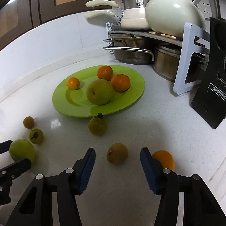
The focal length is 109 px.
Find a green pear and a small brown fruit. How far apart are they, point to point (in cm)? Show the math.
Green pear: at (100, 91), depth: about 17.7 cm
Small brown fruit: at (117, 153), depth: about 12.6 cm
Offset across the image: about 9.2 cm
Depth offset = 17.7 - 12.6 = 5.1 cm
Total distance = sqrt(offset across the image^2 + depth offset^2) = sqrt(9.2^2 + 5.1^2) = 10.5 cm
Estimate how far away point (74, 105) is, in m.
0.21
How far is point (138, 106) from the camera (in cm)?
20.8
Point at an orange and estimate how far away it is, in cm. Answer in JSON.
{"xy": [164, 159], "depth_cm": 11.0}
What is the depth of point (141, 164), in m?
0.14
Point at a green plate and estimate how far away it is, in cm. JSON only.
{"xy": [74, 105], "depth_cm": 20.6}
